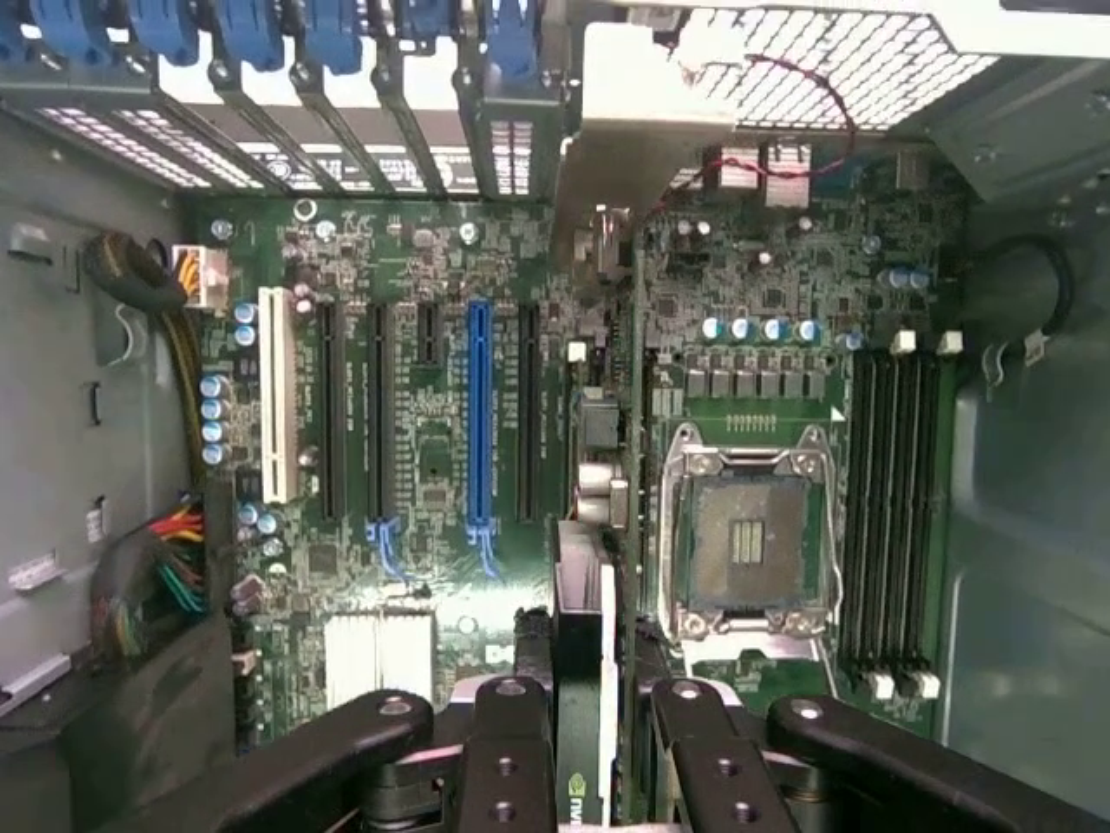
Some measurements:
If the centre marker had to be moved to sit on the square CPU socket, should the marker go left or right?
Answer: right
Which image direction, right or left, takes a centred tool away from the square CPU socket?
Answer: left
